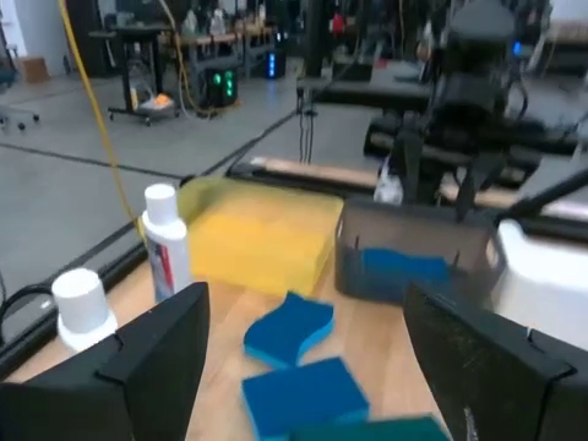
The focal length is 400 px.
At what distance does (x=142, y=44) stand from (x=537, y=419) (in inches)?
210.87

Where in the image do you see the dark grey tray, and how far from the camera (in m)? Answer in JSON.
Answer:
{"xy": [361, 233], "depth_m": 0.592}

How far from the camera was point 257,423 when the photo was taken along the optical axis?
1.089 feet

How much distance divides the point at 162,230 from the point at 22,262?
2.096 metres

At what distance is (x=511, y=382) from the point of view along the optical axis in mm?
69

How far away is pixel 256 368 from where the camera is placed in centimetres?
40.2

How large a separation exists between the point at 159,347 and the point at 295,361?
35.1 cm

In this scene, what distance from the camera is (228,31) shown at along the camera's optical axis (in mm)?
5129

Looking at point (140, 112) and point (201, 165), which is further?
point (140, 112)

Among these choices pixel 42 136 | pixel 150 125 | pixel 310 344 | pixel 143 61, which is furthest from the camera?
pixel 143 61

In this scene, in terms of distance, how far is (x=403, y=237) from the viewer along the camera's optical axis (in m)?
0.576

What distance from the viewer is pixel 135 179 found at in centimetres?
304.6

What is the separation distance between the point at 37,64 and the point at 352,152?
4732 millimetres

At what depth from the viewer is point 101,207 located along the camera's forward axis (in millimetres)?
2574

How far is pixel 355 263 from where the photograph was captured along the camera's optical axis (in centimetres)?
48.0

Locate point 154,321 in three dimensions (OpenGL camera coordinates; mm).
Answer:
(-28, -20, -78)

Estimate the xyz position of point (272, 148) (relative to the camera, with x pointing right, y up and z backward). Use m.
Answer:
(-0.209, 0.669, -3.716)

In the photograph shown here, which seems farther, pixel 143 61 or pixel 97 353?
pixel 143 61
